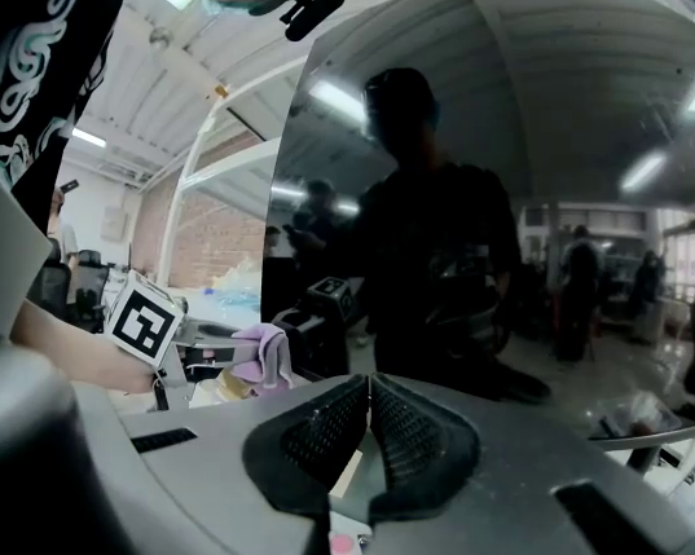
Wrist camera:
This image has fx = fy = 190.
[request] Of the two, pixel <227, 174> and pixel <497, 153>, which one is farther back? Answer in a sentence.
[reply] Comparing how far pixel <227, 174> and pixel <497, 153> are from the camera, the farther is pixel <227, 174>.
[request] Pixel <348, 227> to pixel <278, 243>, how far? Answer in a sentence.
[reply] Between pixel <348, 227> and pixel <278, 243>, the distance is 12.0 centimeters.
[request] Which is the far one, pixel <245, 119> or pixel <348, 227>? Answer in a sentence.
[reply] Checking pixel <245, 119> against pixel <348, 227>, the farther from the camera turns out to be pixel <245, 119>.
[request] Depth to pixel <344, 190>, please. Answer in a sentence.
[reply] From the look of it, pixel <344, 190> is 21.9 centimeters from the camera.
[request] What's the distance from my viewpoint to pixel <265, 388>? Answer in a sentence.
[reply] Pixel <265, 388> appears at a camera distance of 24.3 centimeters.
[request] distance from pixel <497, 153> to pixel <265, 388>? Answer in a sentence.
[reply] Pixel <497, 153> and pixel <265, 388> are 37.6 centimeters apart.
